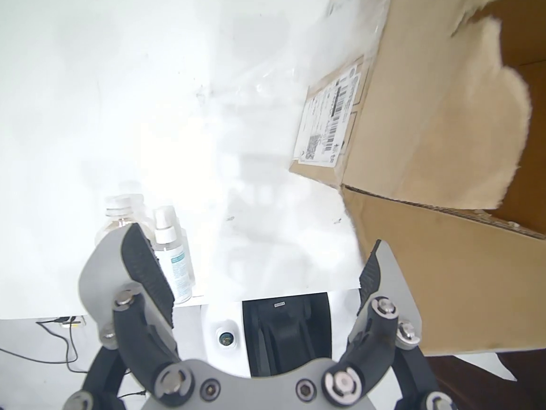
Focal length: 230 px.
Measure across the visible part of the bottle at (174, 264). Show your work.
Real size ≈ 13.8 cm
Edges: (154, 212), (188, 298)
Size in the image = √((188 - 154)² + (298 - 212)²) = 92 px
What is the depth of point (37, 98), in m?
0.25
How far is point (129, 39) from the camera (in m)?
0.25
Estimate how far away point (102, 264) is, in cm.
8.6
